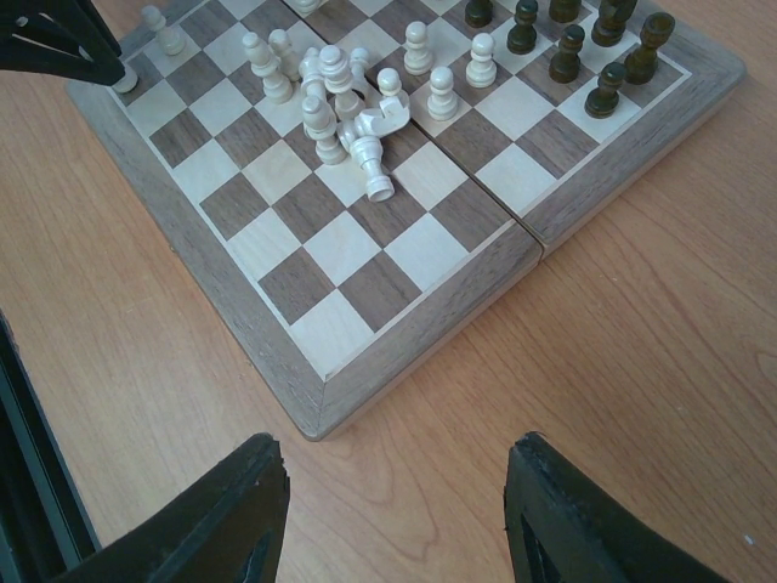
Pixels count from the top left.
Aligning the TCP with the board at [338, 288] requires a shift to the left.
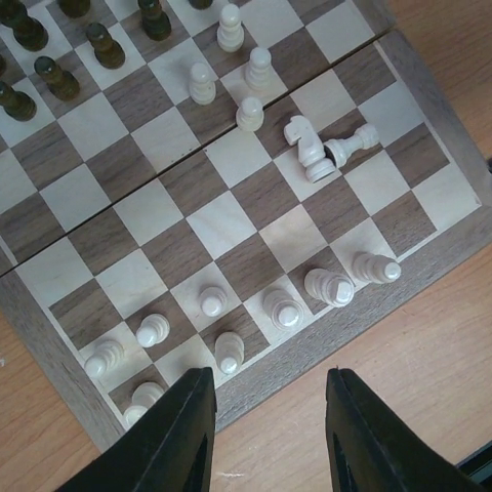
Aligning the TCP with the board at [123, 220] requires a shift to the left.
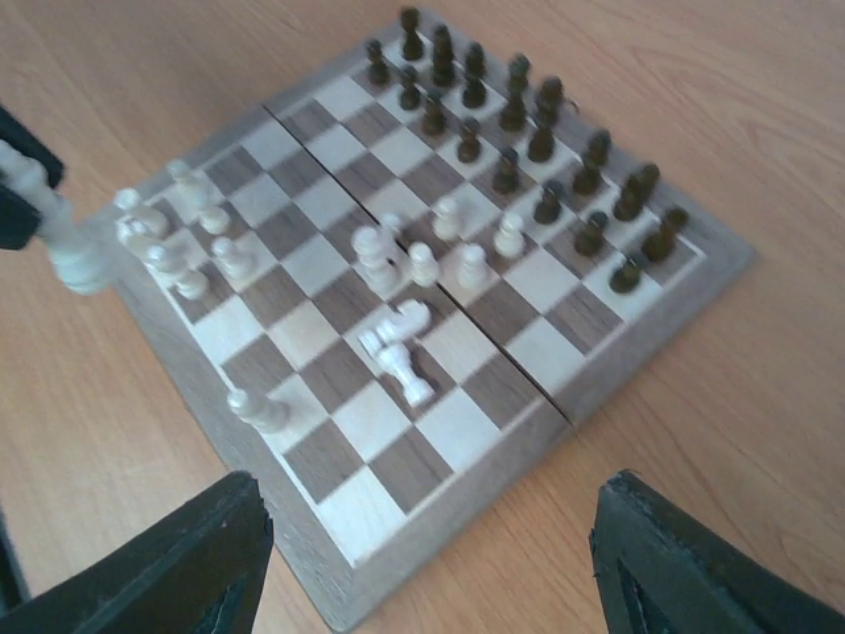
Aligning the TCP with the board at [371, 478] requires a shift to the left.
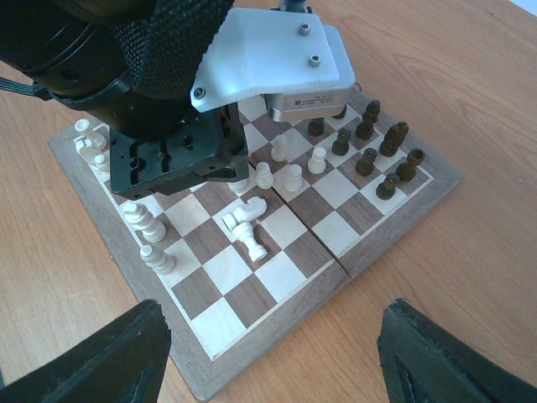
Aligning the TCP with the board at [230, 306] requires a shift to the left.
